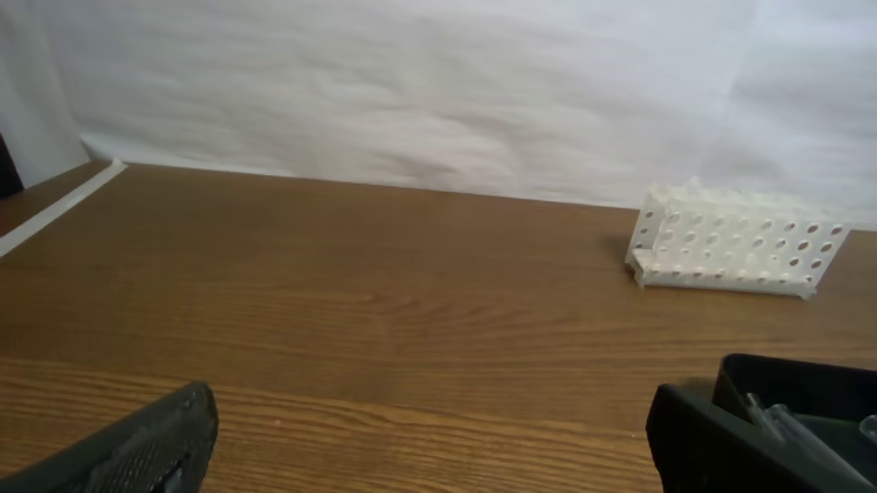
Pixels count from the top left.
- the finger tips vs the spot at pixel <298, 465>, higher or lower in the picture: higher
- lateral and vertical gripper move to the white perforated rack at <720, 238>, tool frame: right 26.6 centimetres, down 11.3 centimetres
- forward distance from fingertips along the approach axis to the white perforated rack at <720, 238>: 34.1 centimetres
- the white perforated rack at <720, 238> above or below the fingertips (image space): above
